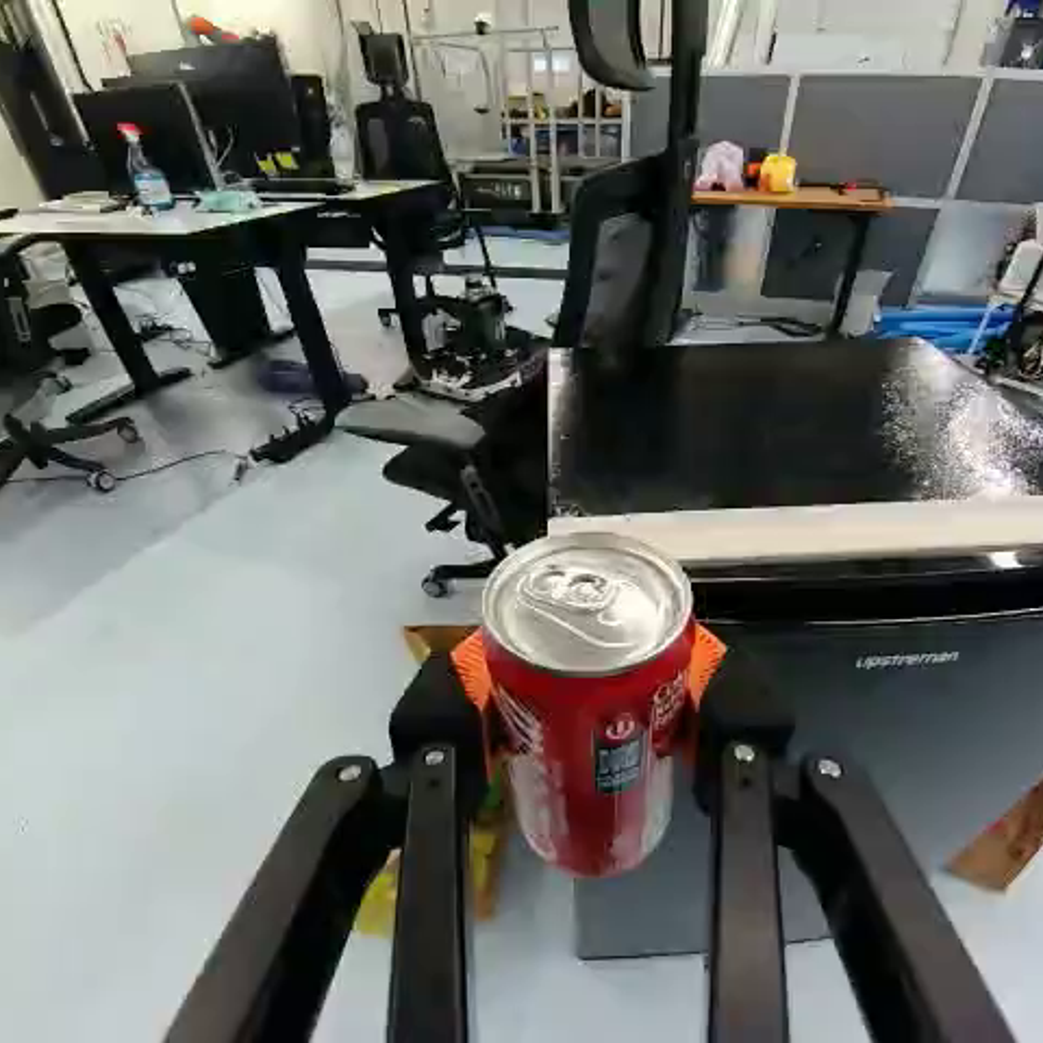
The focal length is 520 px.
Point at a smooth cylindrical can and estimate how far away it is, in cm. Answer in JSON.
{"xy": [589, 761], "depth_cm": 14.0}
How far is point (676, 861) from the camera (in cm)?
56.2
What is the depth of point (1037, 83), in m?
2.183
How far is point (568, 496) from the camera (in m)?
0.390
